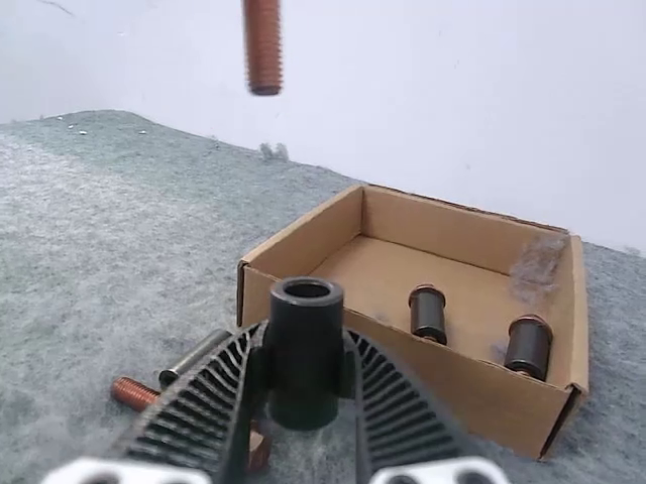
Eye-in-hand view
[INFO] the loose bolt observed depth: 19.6 cm
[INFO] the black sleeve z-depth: 11.3 cm
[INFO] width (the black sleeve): 2.0 cm
